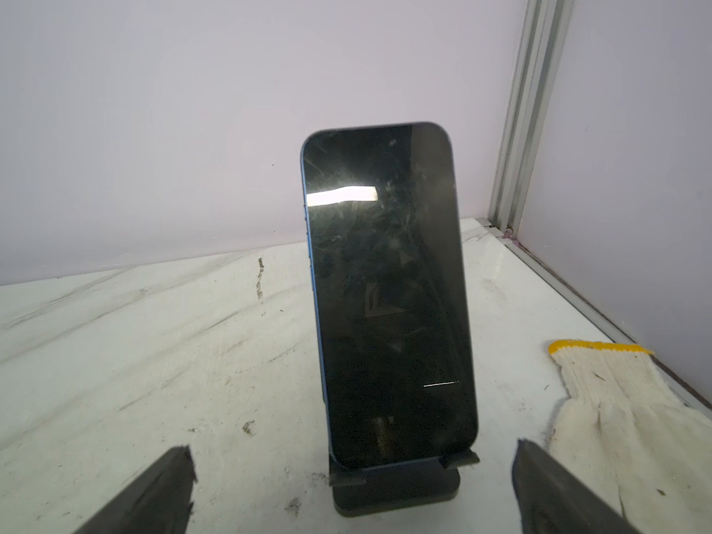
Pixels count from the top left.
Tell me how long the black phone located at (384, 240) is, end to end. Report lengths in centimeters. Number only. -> 14.8
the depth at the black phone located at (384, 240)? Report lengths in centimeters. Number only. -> 16.0
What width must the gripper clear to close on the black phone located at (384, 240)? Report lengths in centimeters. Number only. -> 7.3
